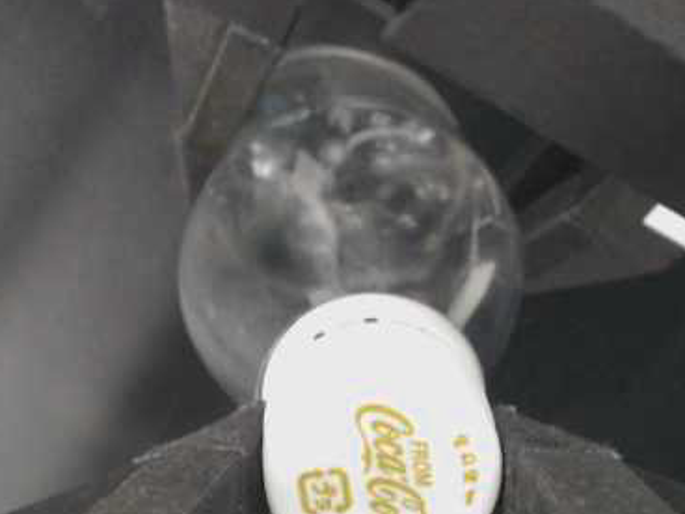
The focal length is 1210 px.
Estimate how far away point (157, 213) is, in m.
0.329
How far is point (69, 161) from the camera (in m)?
0.322
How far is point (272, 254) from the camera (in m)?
0.198
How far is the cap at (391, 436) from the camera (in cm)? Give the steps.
Actual size: about 2.7 cm
Edge pixels: (263, 436), (497, 436)
Size in the image = 497 - 263 = 234 px
Distance = focal length * actual size / size in the image = 1210 * 2.7 / 234 = 14.0 cm
